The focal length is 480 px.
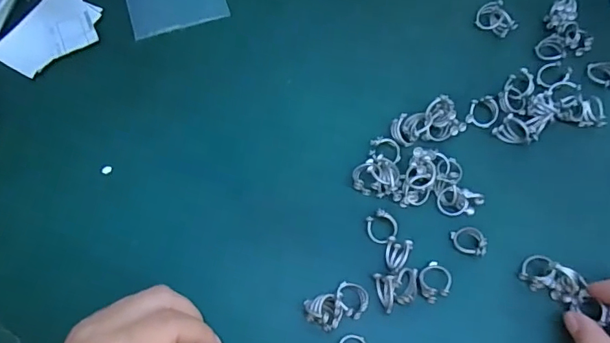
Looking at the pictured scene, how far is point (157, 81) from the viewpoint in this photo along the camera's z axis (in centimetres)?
37.2

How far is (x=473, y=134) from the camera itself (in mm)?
361

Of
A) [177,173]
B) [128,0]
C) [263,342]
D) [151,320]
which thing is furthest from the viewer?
[128,0]

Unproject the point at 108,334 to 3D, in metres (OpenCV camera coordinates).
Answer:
(-0.106, 0.088, 0.257)

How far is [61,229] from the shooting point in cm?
33.6

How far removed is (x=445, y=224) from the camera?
33.6 cm

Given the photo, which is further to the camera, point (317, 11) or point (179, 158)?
point (317, 11)

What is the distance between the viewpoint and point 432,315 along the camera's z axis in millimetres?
315

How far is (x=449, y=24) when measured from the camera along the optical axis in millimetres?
399

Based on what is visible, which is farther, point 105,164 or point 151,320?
point 105,164

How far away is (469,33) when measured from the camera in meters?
0.396

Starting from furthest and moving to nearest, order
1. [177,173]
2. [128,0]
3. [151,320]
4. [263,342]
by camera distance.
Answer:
1. [128,0]
2. [177,173]
3. [263,342]
4. [151,320]

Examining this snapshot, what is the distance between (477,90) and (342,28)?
12.0cm

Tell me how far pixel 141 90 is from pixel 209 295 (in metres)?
0.167

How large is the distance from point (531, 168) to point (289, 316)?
20.7 centimetres

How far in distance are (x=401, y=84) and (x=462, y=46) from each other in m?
0.063

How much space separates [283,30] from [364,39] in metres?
0.067

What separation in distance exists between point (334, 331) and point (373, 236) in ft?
0.225

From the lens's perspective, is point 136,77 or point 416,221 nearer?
point 416,221

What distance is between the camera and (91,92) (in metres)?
0.369

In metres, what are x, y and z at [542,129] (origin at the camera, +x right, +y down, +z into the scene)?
(0.178, -0.032, 0.357)

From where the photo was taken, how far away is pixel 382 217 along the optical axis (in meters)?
0.333

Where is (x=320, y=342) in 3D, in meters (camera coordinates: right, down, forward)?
(0.010, 0.111, 0.309)
